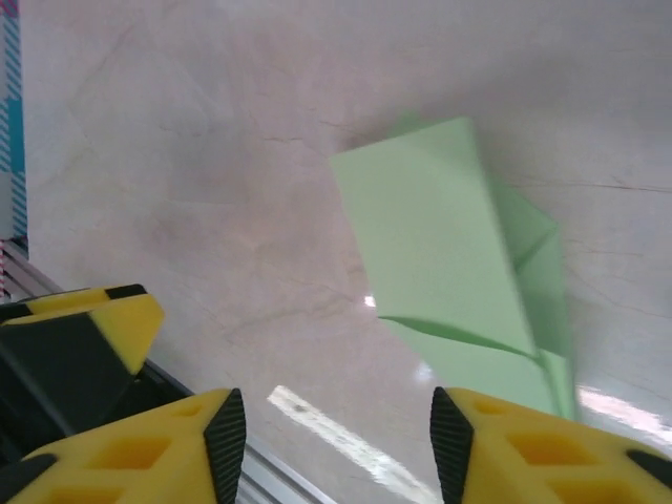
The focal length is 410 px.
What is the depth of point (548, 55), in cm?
17.5
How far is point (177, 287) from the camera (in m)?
0.34
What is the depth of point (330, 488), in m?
0.29
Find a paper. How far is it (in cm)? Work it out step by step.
Pixel: (460, 256)
Edge pixels: (376, 305), (558, 246)
Span in the image = √((558 - 376)² + (305 - 246)²) = 191 px
Physical span ≈ 10.0 cm
Depth = focal length · physical span / span in the image = 410 · 10.0 / 191 = 21.5 cm
